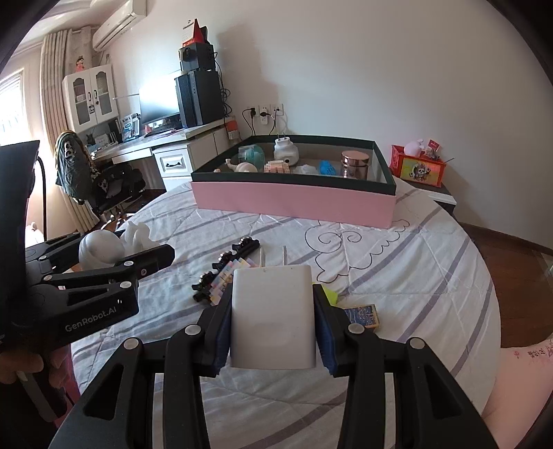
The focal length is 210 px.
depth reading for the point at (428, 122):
95.4 cm.
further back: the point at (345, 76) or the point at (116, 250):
The point at (345, 76).
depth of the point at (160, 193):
215.2 cm.
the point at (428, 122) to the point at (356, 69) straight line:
57.3 cm.
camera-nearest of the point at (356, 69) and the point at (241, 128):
The point at (356, 69).
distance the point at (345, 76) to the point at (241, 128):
81.4 cm.
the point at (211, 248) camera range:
24.2 cm.
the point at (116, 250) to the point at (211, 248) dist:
12.4 cm.
